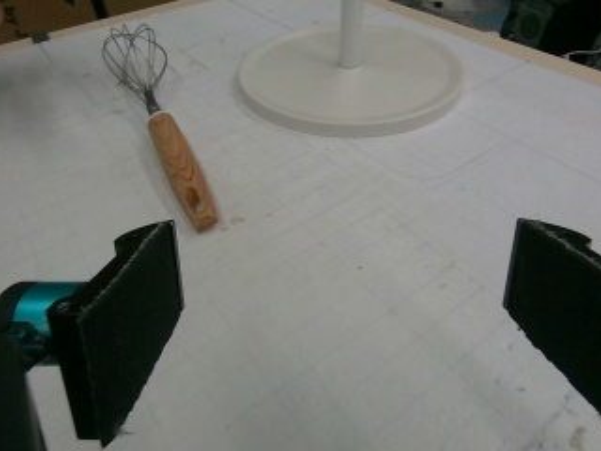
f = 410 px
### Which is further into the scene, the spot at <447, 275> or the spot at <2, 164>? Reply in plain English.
The more distant is the spot at <2, 164>.

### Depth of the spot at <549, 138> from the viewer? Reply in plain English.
Around 307 millimeters.

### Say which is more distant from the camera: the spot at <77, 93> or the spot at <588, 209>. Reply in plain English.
It's the spot at <77, 93>.

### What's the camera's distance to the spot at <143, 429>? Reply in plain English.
172 millimeters or so.

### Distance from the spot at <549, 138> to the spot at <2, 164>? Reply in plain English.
I'd say 419 millimeters.

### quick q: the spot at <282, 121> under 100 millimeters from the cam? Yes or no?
no

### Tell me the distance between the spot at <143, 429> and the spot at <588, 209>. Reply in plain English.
My estimate is 275 millimeters.

